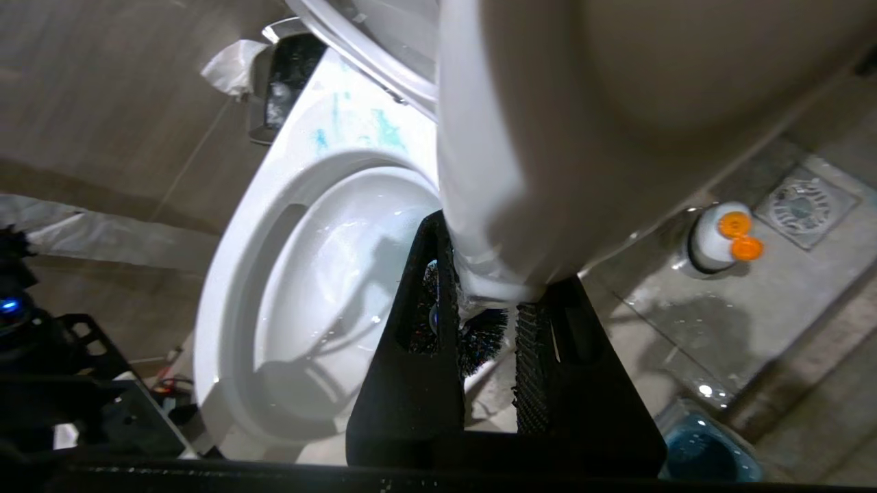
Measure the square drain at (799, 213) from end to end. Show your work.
True size: about 10.3 cm
Endpoints: (784, 235), (825, 179)
Size in pixels = sqrt((825 - 784)^2 + (235 - 179)^2) = 69 px
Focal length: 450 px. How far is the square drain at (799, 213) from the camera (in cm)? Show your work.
Distance = focal length * true size / size in pixels = 450 * 10.3 / 69 = 67.2 cm
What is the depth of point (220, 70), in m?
0.752
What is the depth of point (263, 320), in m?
0.606
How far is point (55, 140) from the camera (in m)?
0.666
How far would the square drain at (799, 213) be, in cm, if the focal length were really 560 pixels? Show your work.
Distance = focal length * true size / size in pixels = 560 * 10.3 / 69 = 83.6 cm
